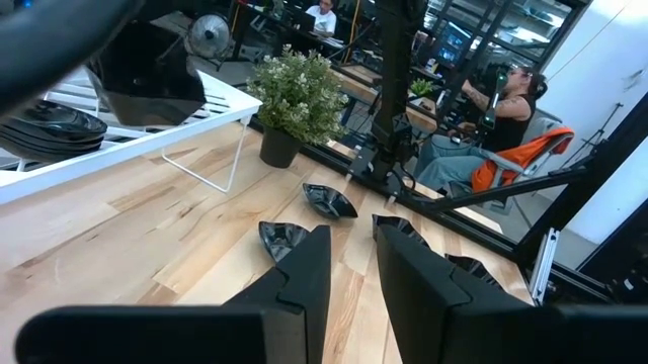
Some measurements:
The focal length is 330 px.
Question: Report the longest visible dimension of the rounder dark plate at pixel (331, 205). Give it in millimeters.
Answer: Approximately 104 mm.

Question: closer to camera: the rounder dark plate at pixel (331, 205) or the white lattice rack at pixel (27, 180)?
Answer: The white lattice rack.

